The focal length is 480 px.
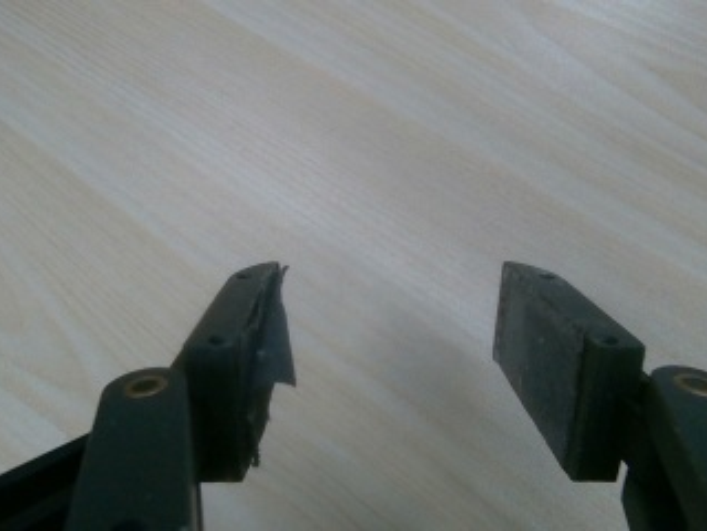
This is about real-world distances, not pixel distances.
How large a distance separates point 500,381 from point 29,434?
150mm

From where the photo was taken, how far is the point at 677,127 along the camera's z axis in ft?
0.563

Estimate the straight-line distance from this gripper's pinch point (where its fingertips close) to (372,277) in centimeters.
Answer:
4.9

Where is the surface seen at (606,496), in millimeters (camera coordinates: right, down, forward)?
(74, 67, 140)

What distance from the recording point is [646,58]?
0.180m

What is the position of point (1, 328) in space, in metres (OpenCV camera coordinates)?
(-0.120, 0.021, 0.160)

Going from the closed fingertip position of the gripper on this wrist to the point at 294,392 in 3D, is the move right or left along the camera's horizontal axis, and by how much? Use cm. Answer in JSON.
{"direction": "left", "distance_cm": 2.6}

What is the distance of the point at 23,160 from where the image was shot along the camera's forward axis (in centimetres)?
17.9

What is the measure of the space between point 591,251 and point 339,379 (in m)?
0.094

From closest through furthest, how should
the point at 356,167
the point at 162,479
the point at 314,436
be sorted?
the point at 162,479 < the point at 314,436 < the point at 356,167

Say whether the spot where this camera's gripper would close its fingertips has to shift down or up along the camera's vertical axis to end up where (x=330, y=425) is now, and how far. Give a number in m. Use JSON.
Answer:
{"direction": "down", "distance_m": 0.043}

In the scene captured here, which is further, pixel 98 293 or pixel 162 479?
pixel 98 293

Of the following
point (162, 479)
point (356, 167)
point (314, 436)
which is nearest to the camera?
point (162, 479)

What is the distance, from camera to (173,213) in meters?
0.170

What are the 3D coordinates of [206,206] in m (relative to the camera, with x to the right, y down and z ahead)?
(-0.052, -0.021, 0.171)

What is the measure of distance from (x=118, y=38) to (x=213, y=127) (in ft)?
0.196

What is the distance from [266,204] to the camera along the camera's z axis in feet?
0.558

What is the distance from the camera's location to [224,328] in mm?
75

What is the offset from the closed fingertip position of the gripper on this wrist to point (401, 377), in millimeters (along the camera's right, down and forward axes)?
(8, 29, 40)

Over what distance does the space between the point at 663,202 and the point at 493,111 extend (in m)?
0.066

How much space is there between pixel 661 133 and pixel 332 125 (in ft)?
0.386

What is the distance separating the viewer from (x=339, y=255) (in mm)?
164

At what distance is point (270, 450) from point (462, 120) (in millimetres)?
131

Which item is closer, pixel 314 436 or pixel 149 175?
pixel 314 436

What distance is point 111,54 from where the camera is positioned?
0.623 feet

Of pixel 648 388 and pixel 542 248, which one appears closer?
pixel 648 388

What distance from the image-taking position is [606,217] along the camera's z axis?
0.164 metres
